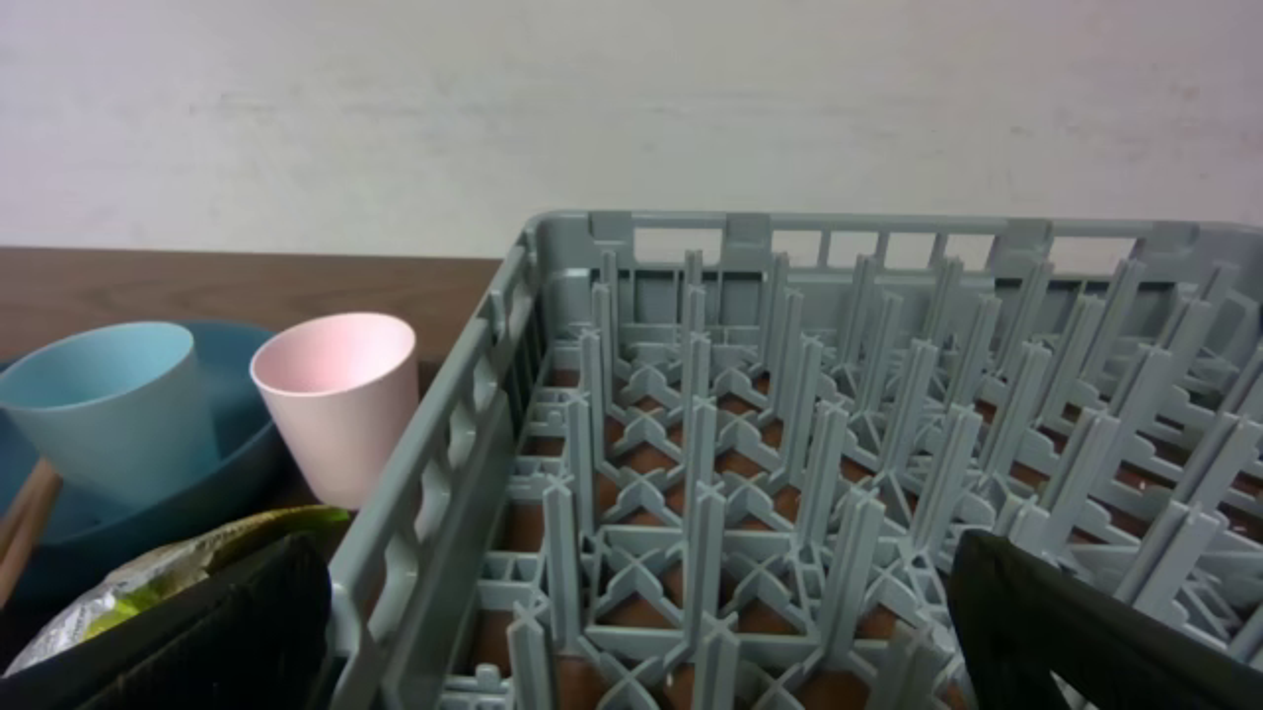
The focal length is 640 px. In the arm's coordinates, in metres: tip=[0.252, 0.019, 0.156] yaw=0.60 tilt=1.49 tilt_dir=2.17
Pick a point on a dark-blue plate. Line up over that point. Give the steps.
Dark-blue plate: at (99, 533)
Going straight down, the gripper lands: below the image
Offset right in the image: about -0.220 m
Offset up in the image: about 0.124 m
Image right, in the arm's axes = (cos(yaw), sin(yaw)) = (cos(0.60), sin(0.60)) = (0.825, 0.565)
Image up, in the arm's axes = (-sin(yaw), cos(yaw)) = (-0.565, 0.825)
Move = offset right * image right + offset up * image up = -0.220 * (0.825, 0.565) + 0.124 * (-0.565, 0.825) = (-0.252, -0.022) m
New position = tip + move = (0.252, 0.019) + (-0.252, -0.022) = (0.000, -0.003) m
Length of the move = sqrt((-0.252)^2 + (-0.022)^2) = 0.253 m
Lined up already (within 0.02 m)? 0.253 >= 0.02, so no
